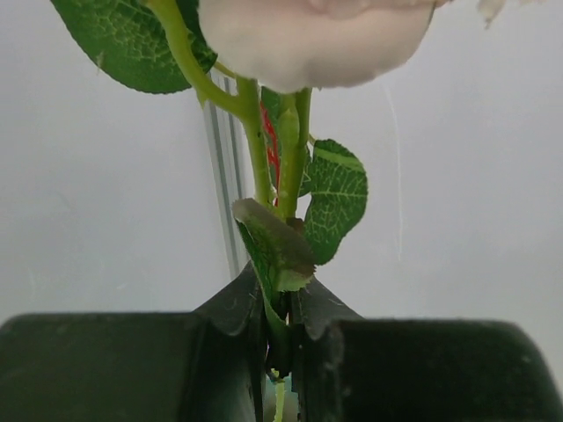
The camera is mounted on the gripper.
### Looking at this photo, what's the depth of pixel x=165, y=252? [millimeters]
approximately 405 mm

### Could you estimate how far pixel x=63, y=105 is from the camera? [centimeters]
approximately 26.3 cm

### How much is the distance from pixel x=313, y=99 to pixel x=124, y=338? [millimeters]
approximately 373 mm

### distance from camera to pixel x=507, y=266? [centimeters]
approximately 37.5 cm

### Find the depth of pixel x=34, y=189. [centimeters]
approximately 25.8 cm

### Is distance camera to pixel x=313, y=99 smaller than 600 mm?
yes

